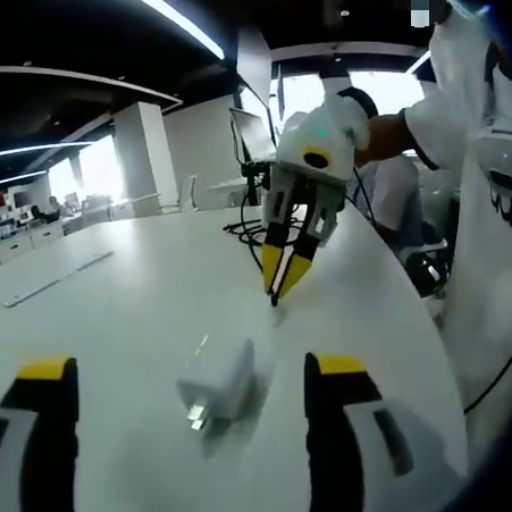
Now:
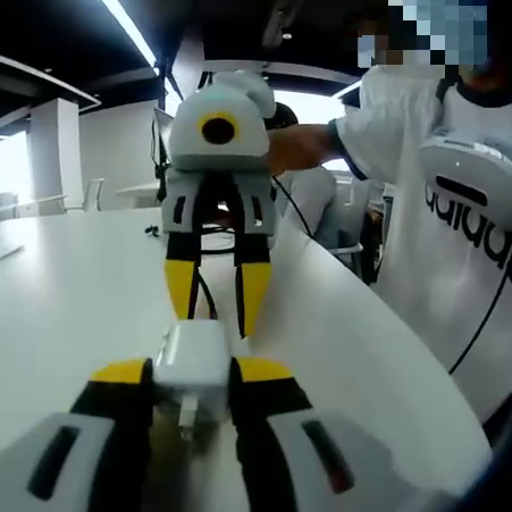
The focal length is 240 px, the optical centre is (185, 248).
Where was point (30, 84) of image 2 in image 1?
[106, 92]
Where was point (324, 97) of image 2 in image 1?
[398, 73]
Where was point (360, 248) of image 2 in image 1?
[445, 244]
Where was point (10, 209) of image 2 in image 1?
[104, 209]
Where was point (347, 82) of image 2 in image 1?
[418, 54]
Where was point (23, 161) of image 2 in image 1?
[112, 164]
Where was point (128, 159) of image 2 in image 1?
[219, 154]
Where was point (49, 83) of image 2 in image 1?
[125, 89]
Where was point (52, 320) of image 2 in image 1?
[134, 318]
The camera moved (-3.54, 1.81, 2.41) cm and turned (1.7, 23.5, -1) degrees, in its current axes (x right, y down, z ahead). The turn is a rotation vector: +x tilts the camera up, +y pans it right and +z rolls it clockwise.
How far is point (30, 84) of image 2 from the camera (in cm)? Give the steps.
Same point in image 1: (106, 92)
Lens distortion: too large to triangulate
Estimated depth ≈ 270.4 cm
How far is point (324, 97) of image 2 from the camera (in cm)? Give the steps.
Same point in image 1: (398, 73)
Lens distortion: too large to triangulate
Estimated depth ≈ 401.2 cm
